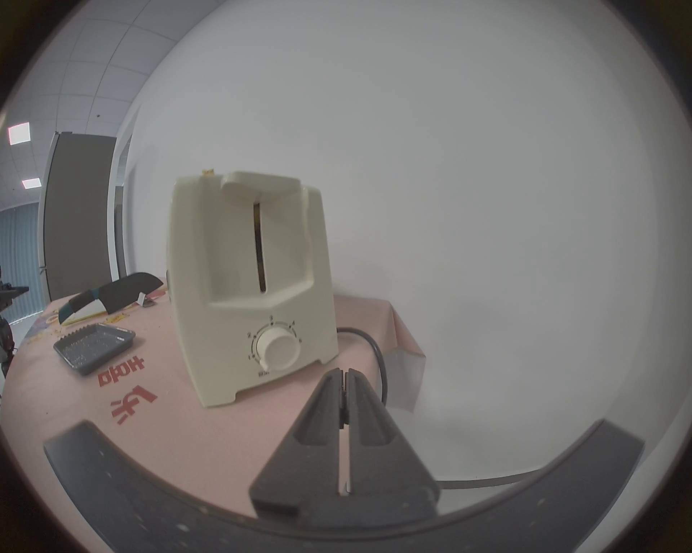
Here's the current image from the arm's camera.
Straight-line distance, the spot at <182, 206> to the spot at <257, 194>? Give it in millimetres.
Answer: 47
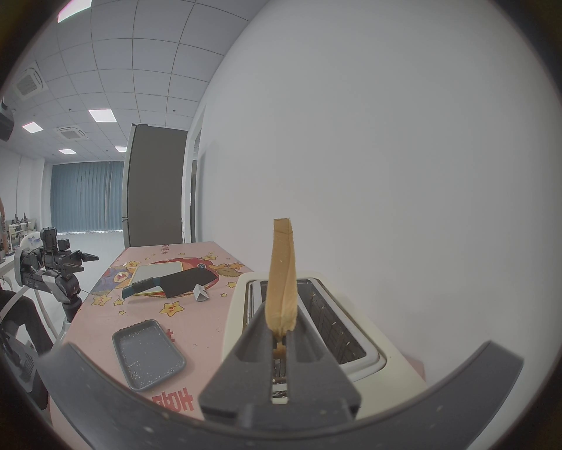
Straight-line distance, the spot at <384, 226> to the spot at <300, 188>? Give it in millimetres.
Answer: 225
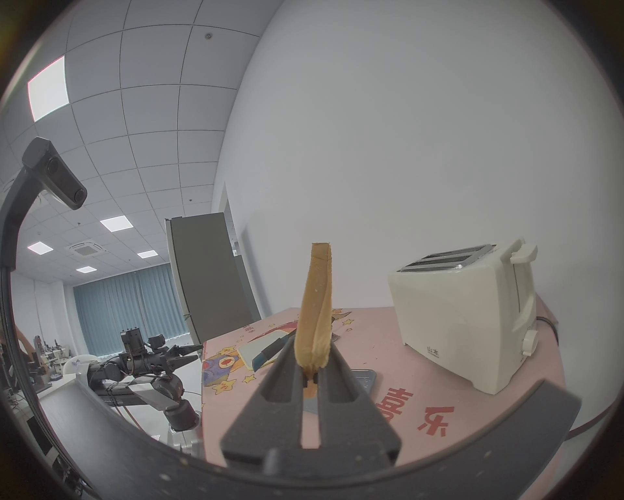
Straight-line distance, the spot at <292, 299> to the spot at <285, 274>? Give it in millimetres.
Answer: 173
